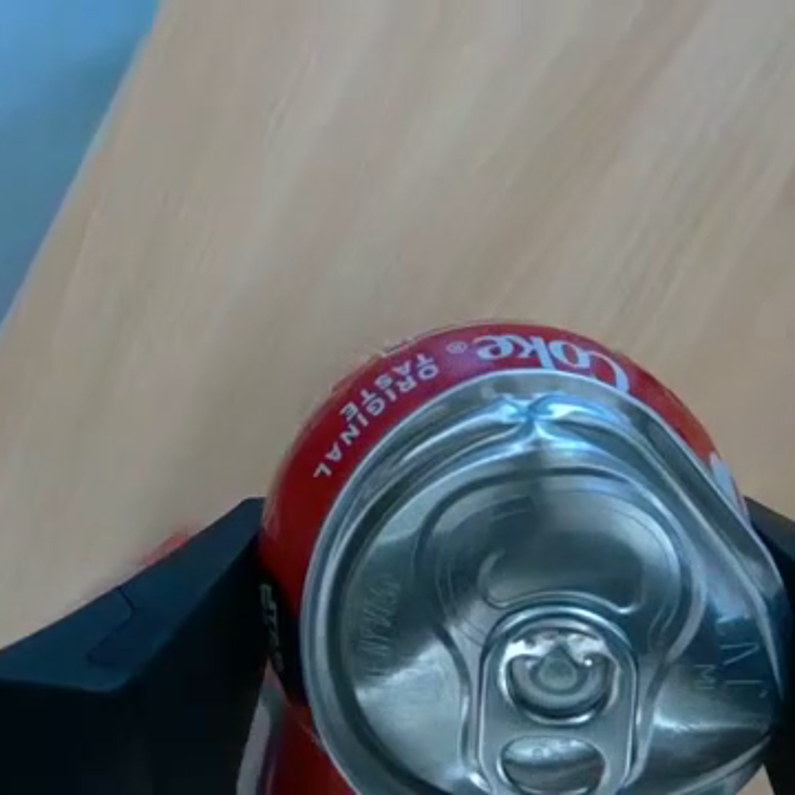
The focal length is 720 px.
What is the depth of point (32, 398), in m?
0.227
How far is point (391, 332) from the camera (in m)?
0.227
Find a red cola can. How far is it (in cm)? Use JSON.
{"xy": [524, 603], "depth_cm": 7.3}
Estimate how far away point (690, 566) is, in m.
0.074
